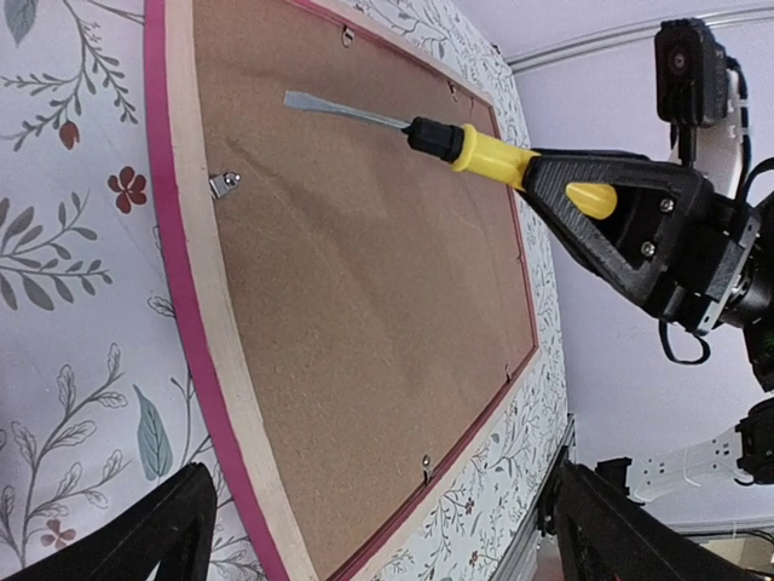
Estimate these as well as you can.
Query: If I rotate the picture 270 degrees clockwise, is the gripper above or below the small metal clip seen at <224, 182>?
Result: above
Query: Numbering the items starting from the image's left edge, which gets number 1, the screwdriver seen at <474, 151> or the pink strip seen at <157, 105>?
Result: the pink strip
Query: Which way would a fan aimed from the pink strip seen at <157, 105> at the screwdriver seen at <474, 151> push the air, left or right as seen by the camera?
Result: right
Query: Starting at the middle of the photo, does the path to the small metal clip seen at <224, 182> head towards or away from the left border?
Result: towards
